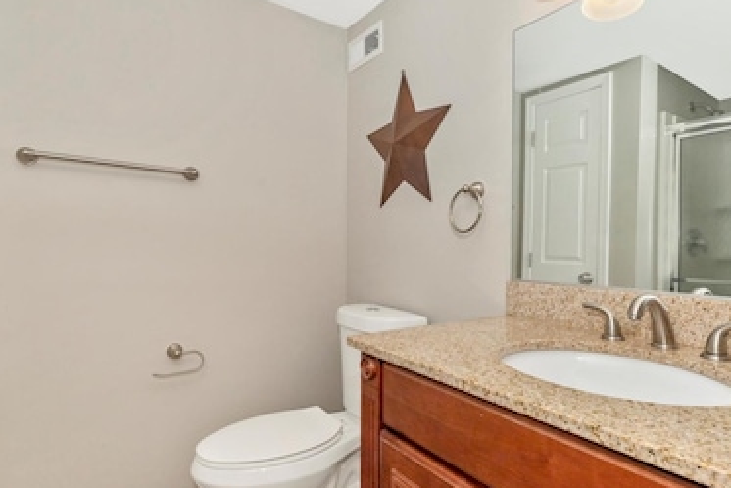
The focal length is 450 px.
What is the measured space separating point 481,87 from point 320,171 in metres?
0.93

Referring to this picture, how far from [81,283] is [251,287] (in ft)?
1.91

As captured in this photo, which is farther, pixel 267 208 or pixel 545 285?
pixel 267 208

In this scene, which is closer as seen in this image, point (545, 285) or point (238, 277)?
point (545, 285)

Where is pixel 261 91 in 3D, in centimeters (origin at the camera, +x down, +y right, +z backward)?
(-65, -42, -200)

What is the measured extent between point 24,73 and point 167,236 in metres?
0.66

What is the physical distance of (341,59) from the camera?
2.19m

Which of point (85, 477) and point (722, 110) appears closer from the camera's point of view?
point (722, 110)

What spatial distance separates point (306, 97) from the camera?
2107 mm

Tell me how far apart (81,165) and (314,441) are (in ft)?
4.01

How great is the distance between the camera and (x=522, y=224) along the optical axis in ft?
4.27

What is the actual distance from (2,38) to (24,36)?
6 cm

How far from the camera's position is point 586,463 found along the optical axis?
21.1 inches

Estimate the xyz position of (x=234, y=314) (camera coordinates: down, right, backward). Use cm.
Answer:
(29, -52, -194)

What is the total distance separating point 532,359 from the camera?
0.93 metres

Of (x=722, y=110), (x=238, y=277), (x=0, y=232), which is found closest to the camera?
(x=722, y=110)

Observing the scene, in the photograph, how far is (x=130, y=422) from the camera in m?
1.76

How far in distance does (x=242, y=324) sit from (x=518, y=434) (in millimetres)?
1505

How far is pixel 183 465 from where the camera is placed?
1841mm

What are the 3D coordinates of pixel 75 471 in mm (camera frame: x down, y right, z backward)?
(774, -963, -1671)

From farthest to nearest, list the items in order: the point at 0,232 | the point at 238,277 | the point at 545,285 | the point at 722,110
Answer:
the point at 238,277, the point at 0,232, the point at 545,285, the point at 722,110

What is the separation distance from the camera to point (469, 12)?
1500 millimetres

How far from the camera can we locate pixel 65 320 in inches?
65.3
